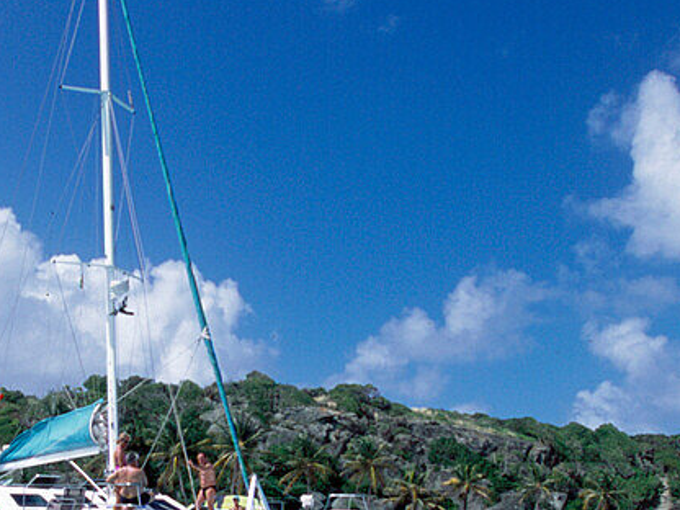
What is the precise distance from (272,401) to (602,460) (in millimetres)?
30163

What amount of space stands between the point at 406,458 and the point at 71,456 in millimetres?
50251

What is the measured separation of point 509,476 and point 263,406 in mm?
20565

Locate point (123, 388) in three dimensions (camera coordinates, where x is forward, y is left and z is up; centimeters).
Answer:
(5763, 1667, -1029)

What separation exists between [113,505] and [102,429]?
2305 mm

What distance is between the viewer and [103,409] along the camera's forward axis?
1452 centimetres

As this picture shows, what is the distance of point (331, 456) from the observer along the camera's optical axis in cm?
5787

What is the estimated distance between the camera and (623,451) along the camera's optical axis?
7235cm

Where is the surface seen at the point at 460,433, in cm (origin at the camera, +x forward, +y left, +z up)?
(6557, -983, -1526)

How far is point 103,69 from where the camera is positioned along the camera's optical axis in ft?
52.1

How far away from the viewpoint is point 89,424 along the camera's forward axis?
14.4 m

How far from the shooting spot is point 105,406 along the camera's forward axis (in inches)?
572

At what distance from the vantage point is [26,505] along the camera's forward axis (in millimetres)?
13444

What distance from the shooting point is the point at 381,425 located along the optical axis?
6378 centimetres

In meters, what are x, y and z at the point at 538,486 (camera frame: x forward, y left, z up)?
(61.32, -15.30, -18.34)

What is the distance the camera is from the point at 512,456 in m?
65.2
